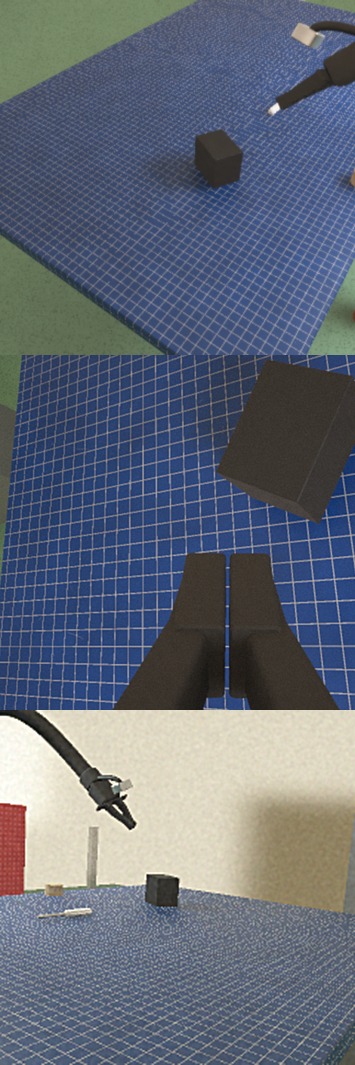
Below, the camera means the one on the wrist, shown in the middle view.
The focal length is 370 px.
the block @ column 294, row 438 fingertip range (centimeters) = 15.6
